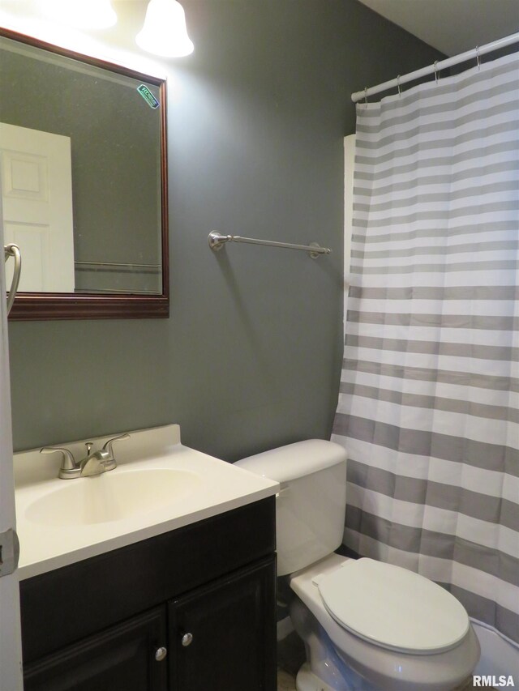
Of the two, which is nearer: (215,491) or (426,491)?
(215,491)

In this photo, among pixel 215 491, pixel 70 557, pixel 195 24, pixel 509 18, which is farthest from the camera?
pixel 509 18

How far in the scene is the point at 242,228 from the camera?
167cm

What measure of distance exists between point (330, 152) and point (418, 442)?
118cm

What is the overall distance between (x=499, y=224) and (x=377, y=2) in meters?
1.13

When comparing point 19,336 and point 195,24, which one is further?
point 195,24

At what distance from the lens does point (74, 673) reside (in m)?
0.92

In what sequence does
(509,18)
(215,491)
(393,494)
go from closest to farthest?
(215,491) → (393,494) → (509,18)

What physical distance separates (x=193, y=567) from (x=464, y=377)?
109cm

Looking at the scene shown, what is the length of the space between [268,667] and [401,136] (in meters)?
1.80

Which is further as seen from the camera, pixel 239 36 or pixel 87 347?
pixel 239 36

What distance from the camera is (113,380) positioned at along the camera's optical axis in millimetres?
1396

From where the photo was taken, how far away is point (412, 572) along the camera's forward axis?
1.57 metres

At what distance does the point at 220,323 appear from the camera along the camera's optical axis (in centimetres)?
162

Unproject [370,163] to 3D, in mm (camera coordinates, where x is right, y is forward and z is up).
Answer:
(442, 1930, 728)

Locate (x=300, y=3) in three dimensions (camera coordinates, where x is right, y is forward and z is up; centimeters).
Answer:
(15, 178, 126)

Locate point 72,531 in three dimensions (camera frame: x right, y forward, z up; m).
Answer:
(-0.37, 0.96, -0.37)

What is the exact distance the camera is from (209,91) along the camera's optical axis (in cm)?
155

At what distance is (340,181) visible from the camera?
199 cm

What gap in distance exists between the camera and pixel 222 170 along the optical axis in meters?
1.60

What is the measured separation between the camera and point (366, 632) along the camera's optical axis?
50.4 inches

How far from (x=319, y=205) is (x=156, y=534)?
1383 mm

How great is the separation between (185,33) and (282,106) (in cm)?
52
